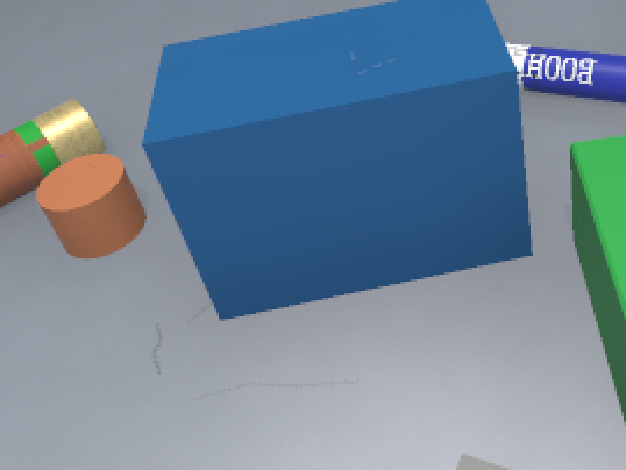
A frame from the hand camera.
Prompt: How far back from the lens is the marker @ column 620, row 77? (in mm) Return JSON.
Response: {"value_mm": 245}

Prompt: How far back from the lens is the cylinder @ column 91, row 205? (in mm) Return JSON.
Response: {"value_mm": 248}

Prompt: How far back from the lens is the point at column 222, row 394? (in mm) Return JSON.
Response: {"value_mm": 212}

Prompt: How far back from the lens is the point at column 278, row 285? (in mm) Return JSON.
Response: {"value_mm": 222}

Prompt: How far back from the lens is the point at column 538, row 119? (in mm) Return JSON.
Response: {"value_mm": 259}

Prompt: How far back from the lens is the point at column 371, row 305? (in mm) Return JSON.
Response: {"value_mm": 221}

